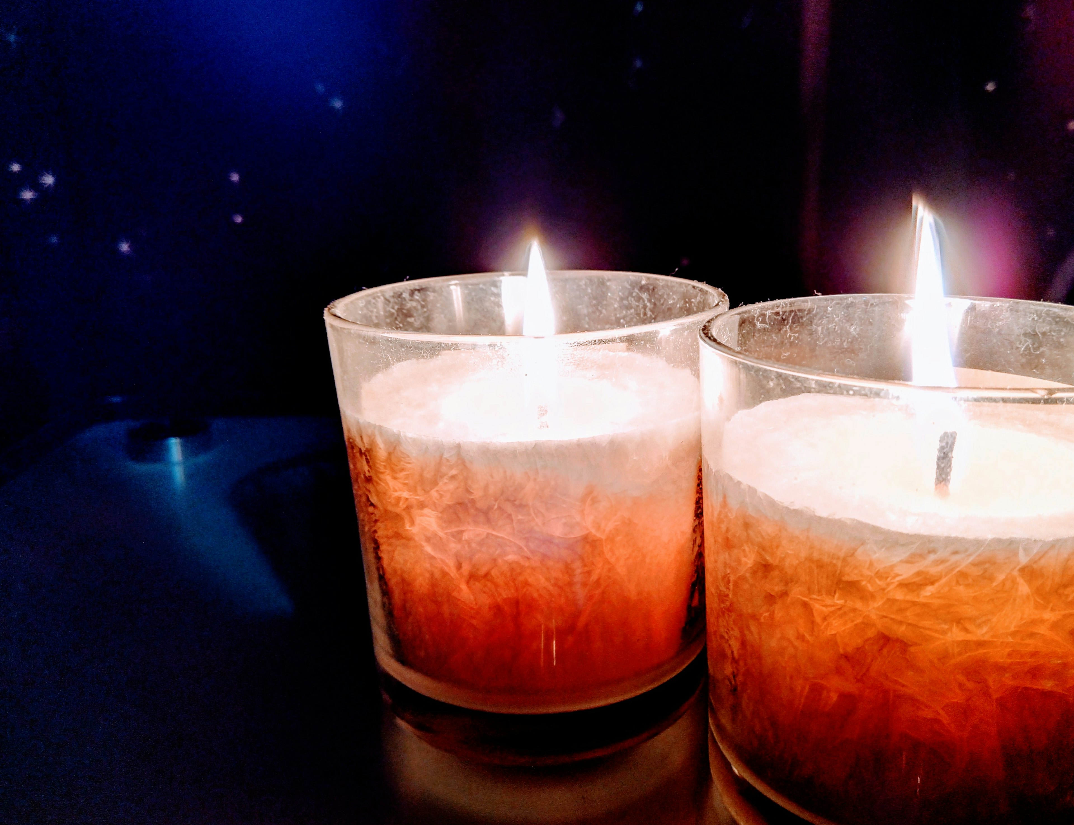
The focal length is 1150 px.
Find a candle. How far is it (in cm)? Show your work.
Pixel: (529, 485)
Edge pixels: (503, 275), (554, 710)
Apparent span = sqrt((554 - 503)^2 + (710 - 275)^2) = 438 px
Physical span ≈ 8.3 cm
Distance = focal length * physical span / apparent span = 1150 * 8.3 / 438 = 21.8 cm
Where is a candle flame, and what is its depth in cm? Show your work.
Pixel: (930, 305)
Edge pixels: (919, 198), (932, 385)
Apparent span = sqrt((932 - 919)^2 + (385 - 198)^2) = 187 px
Physical span ≈ 3.2 cm
Distance = focal length * physical span / apparent span = 1150 * 3.2 / 187 = 19.7 cm
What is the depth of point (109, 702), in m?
0.243
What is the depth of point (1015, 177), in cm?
28.1
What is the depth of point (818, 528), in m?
0.179
